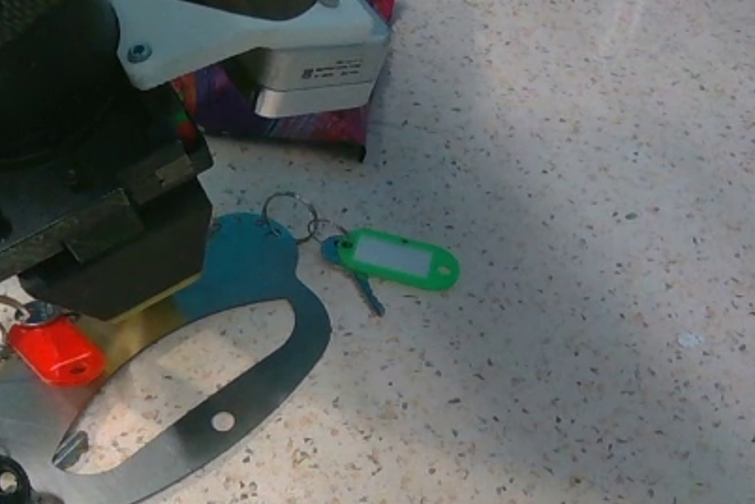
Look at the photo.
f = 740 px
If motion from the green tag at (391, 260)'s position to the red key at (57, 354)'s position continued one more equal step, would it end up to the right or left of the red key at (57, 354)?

left

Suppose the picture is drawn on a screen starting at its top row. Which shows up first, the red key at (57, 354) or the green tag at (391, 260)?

the green tag

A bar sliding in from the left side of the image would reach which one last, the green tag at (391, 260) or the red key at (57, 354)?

the green tag

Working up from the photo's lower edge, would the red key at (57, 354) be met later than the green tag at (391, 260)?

no

